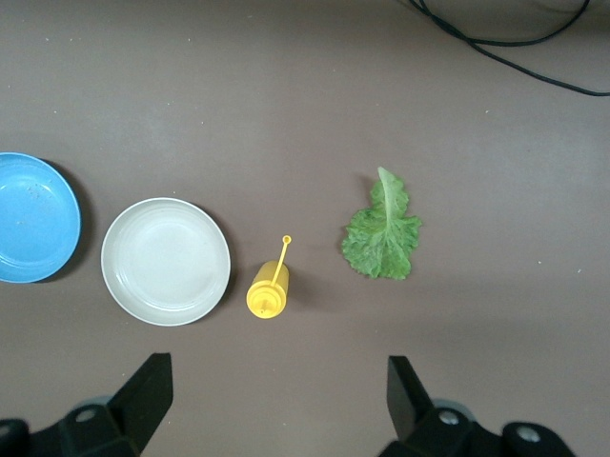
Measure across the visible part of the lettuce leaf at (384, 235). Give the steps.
Actual size ≈ 13.7 cm
Edges: (364, 274), (407, 195)
Apparent size = √((407 - 364)² + (274 - 195)²) = 90 px
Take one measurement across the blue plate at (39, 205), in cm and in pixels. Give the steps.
Actual size ≈ 18.2 cm
Edges: (40, 160), (40, 279)
Apparent size = 279 - 160 = 119 px
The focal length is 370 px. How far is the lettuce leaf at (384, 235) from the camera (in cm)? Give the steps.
Depth = focal length × actual size / apparent size = 370 × 13.7 / 90 = 56.3 cm
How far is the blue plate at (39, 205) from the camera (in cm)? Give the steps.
Depth = focal length × actual size / apparent size = 370 × 18.2 / 119 = 56.6 cm
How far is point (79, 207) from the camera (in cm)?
57.5
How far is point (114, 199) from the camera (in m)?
0.574
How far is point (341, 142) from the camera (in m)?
0.562
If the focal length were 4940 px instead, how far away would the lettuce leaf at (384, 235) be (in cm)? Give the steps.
Depth = focal length × actual size / apparent size = 4940 × 13.7 / 90 = 752.0 cm
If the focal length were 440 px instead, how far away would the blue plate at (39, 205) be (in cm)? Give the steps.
Depth = focal length × actual size / apparent size = 440 × 18.2 / 119 = 67.3 cm
